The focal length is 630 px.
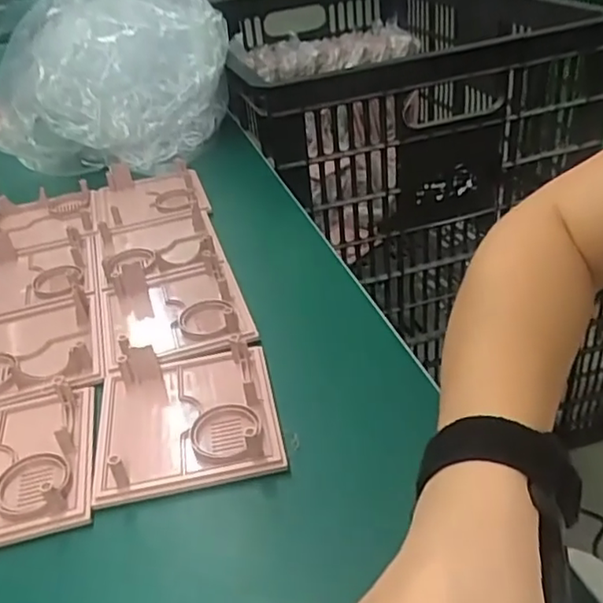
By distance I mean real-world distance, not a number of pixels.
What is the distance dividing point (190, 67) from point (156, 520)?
0.567 metres

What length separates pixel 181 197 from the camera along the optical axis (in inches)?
24.89

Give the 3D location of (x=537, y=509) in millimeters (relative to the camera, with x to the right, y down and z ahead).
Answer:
(83, 74, 226)

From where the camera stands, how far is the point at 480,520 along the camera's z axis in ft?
0.712

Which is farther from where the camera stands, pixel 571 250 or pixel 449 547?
pixel 571 250

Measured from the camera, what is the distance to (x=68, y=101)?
2.265 feet

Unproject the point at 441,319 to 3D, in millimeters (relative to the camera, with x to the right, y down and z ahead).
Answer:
(208, 26, 946)

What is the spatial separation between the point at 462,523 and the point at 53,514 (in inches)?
8.73

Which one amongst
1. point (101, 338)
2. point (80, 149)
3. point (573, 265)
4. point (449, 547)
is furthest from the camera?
point (80, 149)

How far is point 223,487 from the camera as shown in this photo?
34.5 cm

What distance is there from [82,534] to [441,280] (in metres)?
0.789

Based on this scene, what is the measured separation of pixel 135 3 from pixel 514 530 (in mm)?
702

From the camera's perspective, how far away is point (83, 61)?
68.4cm

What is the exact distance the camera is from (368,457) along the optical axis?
0.716 m

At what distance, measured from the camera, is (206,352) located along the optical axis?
43.5 cm

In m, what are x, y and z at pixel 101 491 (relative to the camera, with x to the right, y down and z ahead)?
(-0.109, 0.104, 0.342)

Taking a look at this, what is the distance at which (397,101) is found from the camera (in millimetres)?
736

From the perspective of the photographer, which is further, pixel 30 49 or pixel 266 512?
pixel 30 49

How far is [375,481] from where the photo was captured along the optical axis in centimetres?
71.0

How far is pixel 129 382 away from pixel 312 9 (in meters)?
1.101

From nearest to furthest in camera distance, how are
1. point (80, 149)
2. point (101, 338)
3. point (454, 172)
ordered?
point (101, 338), point (80, 149), point (454, 172)

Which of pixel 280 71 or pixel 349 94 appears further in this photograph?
pixel 280 71

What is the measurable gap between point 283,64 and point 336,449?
802 millimetres
